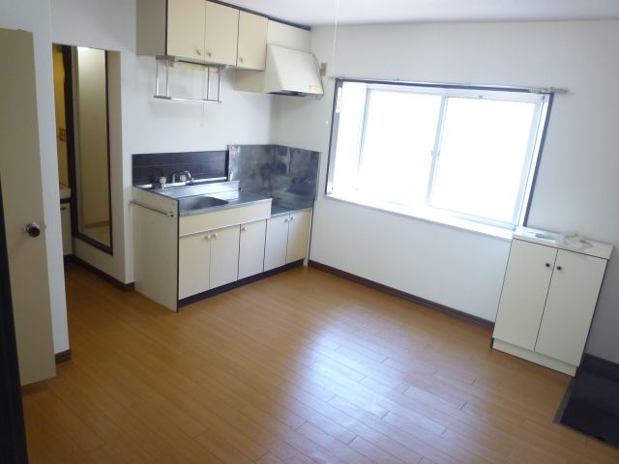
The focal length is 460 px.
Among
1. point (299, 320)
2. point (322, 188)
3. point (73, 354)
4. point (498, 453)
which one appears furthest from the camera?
point (322, 188)

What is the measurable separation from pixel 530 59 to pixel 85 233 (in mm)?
4138

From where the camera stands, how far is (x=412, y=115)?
4.38 metres

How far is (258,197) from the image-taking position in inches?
172

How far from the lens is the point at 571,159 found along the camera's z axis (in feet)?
11.2

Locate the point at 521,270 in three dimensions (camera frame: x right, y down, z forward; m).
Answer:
(1.58, 0.28, 3.41)

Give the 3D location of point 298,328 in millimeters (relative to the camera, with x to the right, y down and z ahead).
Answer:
(-89, 773, 3676)

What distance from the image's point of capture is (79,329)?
3.35m

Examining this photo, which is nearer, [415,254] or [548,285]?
[548,285]

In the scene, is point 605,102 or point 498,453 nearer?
point 498,453

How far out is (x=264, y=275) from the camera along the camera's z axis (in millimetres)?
4605

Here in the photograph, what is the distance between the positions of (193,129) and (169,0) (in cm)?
111

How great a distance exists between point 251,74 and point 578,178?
9.53ft

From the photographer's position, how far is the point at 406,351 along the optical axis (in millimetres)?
3494

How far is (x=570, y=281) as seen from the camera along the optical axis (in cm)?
324

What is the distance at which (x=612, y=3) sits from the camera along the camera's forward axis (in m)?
2.74

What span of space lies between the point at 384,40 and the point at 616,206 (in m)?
2.35

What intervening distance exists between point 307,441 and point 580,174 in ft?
8.90

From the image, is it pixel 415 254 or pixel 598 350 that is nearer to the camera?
pixel 598 350

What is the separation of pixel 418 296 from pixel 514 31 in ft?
7.73

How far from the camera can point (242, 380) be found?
9.61ft

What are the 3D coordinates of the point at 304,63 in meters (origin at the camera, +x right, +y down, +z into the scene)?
(-0.05, -1.65, 4.48)

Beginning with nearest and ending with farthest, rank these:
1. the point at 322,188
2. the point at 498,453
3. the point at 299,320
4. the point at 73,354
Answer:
1. the point at 498,453
2. the point at 73,354
3. the point at 299,320
4. the point at 322,188
